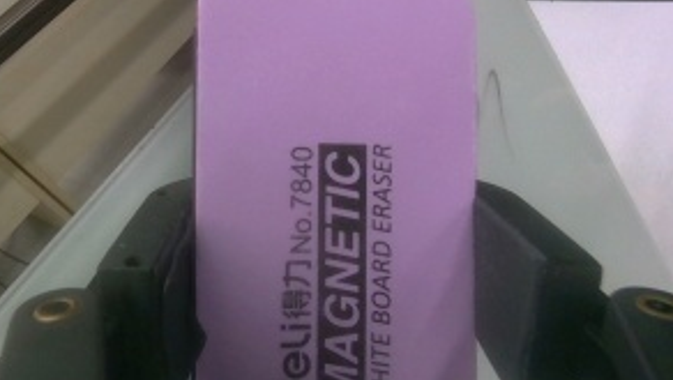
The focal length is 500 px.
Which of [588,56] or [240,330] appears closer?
[240,330]

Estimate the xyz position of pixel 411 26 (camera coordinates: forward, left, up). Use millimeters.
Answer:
(92, -13, 30)

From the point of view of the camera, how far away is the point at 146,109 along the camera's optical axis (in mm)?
1614

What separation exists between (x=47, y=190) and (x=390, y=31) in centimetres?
157.1

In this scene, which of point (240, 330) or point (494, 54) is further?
point (494, 54)

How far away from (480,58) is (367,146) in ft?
0.31

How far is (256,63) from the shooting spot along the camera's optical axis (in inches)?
3.41

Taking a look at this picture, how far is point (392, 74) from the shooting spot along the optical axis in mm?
91

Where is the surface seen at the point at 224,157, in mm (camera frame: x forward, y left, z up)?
(85, 20, 6)

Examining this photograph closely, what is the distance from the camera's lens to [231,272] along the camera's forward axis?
8.5cm

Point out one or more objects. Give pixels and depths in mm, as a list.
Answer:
- purple magnetic whiteboard eraser (333, 194): 89 mm

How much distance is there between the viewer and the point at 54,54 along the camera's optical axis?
1.31 m

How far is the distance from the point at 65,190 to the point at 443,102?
63.05 inches

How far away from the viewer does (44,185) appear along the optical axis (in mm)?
1386

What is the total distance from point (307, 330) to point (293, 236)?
0.02 meters

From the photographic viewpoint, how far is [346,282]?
0.09m

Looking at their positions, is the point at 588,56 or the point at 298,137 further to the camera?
the point at 588,56

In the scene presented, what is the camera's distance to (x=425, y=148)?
0.09 meters
